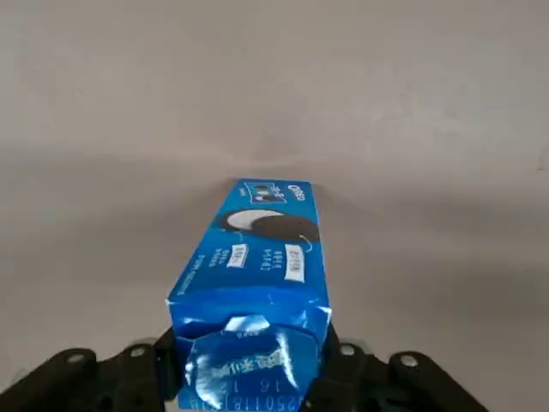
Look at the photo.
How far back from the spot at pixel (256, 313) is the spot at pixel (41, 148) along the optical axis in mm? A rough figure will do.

162 mm

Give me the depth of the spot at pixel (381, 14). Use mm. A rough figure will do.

272 mm

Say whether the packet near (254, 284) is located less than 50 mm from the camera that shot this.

no

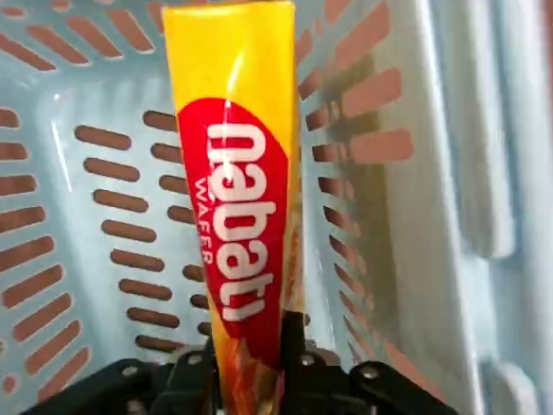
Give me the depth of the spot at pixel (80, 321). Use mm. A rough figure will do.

242 mm

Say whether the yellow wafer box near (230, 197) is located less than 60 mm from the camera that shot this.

no

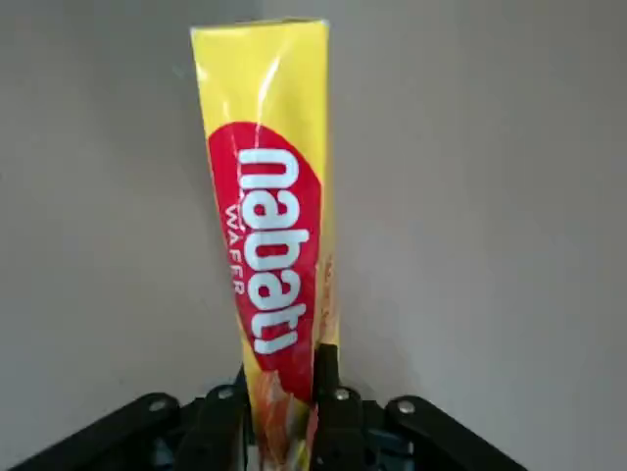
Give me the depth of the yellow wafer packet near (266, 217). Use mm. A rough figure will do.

85 mm

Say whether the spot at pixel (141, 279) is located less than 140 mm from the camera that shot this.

no

